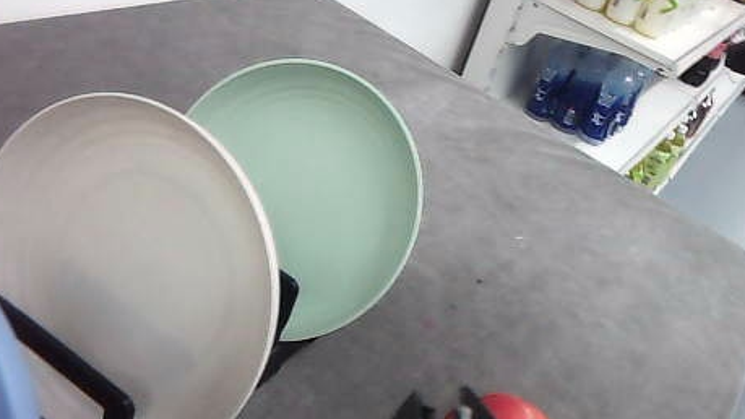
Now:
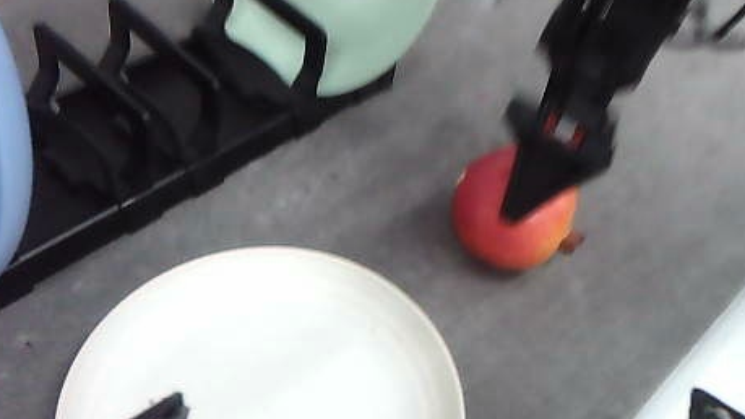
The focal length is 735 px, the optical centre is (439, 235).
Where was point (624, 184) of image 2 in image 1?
[574, 407]
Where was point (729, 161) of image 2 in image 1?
[654, 375]
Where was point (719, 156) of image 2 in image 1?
[645, 371]
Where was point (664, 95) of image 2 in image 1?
[585, 311]
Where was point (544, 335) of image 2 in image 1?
out of view
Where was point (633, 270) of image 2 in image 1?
out of view
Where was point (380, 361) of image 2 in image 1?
out of view
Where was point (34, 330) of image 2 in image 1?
out of view
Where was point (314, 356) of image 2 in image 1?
out of view
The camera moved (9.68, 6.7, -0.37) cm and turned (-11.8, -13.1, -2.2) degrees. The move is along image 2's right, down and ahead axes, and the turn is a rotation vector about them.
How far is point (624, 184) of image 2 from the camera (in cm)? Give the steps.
Match in image 1: (574, 407)
Lens distortion: small
With the camera's turn undone = (574, 407) rotated by (11.8, 13.1, 2.2) degrees = (748, 267)
Disparity in x = 748 - 624 = 124 px
Pixels from centre = 748 - 439 = 309 px
Depth = (focal length * move right - pixels from centre * move ahead) / disparity = (735 * 9.68 - 309 * (-0.37)) / 124 = (7114.8 - (-114.33)) / 124 = 7229.13 / 124 = 58.3 cm
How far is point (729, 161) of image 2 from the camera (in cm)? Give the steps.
Match in image 1: (654, 375)
Lens distortion: small
With the camera's turn undone = (654, 375) rotated by (11.8, 13.1, 2.2) degrees = (844, 240)
Disparity in x = 844 - 729 = 115 px
Pixels from centre = 844 - 439 = 405 px
Depth = (focal length * move right - pixels from centre * move ahead) / disparity = (735 * 9.68 - 405 * (-0.37)) / 115 = (7114.8 - (-149.85)) / 115 = 7264.65 / 115 = 63.2 cm
